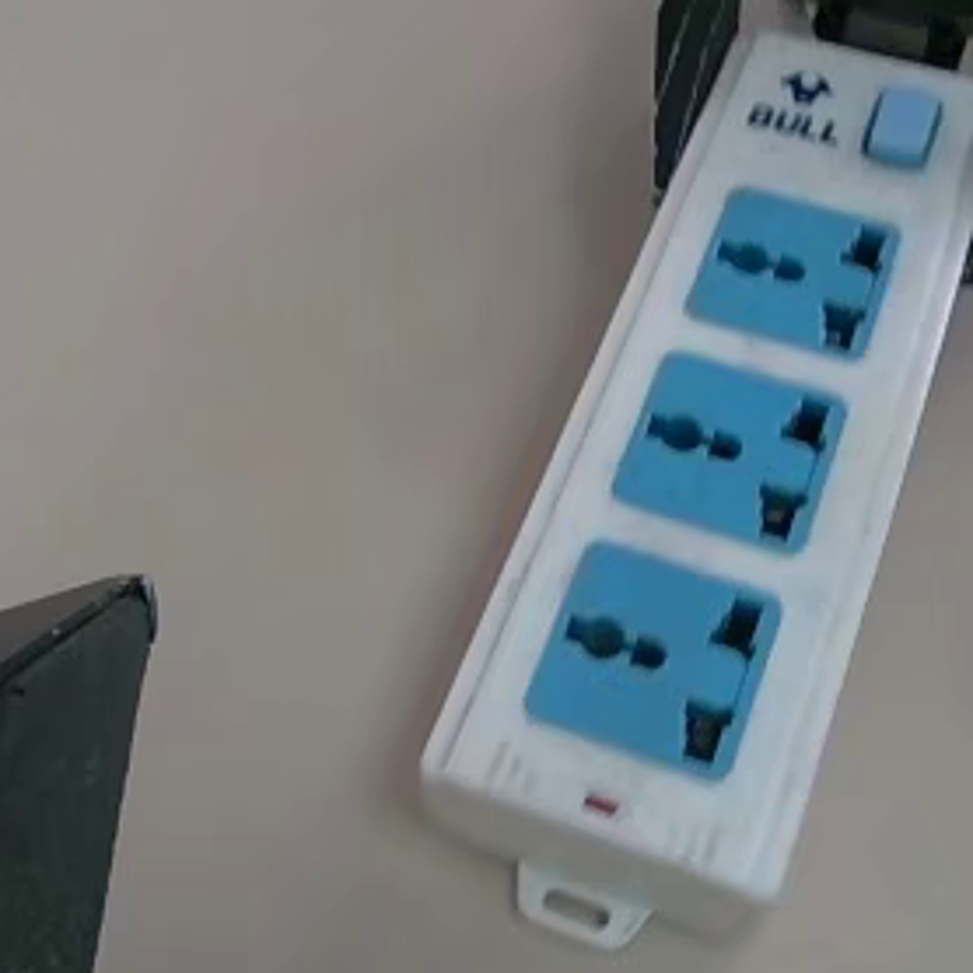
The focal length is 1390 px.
Prompt: I'd like to know the width of the power strip. Report lengths in centimeters.
Response: 5.7cm

Prompt: please estimate depth for the power strip
Report lengths in centimeters.
Response: 21.3cm

